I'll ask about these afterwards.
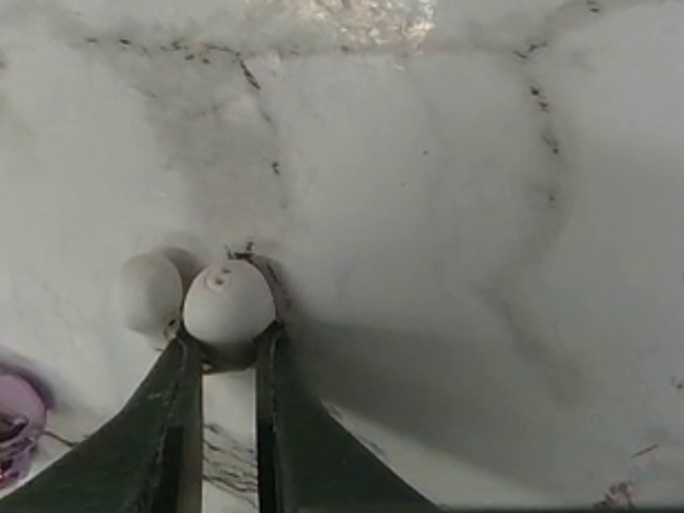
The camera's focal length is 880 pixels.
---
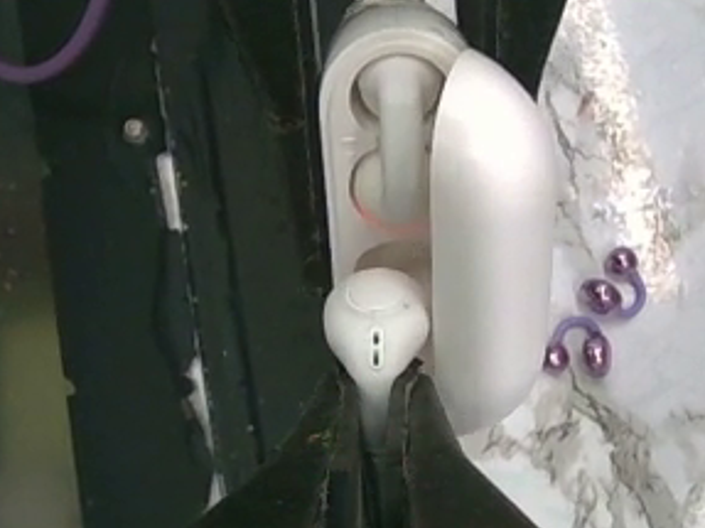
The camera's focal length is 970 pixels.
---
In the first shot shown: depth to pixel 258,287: 5.6 inches.
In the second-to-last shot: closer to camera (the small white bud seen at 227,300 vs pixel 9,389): The small white bud seen at 227,300.
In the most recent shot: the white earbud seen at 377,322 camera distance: 5.4 inches.
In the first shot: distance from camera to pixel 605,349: 5.2 inches.
